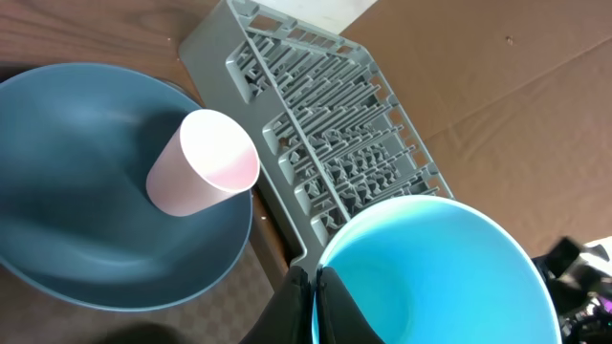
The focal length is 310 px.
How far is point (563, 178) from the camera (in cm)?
75.8
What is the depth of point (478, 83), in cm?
80.9
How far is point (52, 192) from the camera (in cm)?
22.6
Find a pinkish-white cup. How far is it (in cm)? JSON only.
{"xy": [185, 170], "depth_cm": 23.0}
